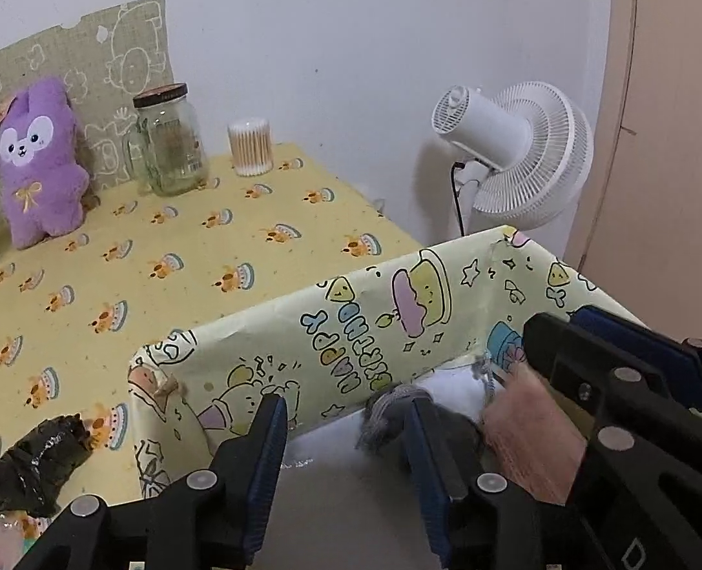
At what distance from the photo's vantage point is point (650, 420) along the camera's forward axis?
5.9 centimetres

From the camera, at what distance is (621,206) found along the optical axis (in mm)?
916

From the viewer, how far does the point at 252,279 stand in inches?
12.93

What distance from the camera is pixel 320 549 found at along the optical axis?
6.06 inches

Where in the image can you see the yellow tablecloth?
(208, 265)

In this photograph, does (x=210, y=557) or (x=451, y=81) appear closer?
(x=210, y=557)

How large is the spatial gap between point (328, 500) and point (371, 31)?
0.671 m

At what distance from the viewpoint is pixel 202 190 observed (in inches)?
18.98

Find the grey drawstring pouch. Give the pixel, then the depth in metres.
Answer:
(390, 414), 0.193 metres

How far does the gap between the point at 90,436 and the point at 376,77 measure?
66.6 cm

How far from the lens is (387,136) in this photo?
70.9 cm

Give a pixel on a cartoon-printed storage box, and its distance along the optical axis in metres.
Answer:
[371,330], 0.181 metres

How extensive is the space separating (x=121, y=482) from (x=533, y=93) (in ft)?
2.544

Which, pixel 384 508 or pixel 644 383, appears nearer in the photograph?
pixel 644 383

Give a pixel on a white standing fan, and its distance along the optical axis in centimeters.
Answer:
(519,155), 60.3 centimeters

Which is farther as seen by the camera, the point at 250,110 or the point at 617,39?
the point at 617,39

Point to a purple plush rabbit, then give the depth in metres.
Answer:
[40, 169], 0.370 metres

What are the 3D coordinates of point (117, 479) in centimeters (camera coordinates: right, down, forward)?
(-13.7, 11.3, 18.3)

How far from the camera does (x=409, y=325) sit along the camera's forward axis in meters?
0.191

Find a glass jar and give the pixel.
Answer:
(170, 142)

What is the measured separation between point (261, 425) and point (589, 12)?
115.9 cm

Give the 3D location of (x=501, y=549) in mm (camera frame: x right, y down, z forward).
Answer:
(26, 44, 52)

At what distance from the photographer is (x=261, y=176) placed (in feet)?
1.662
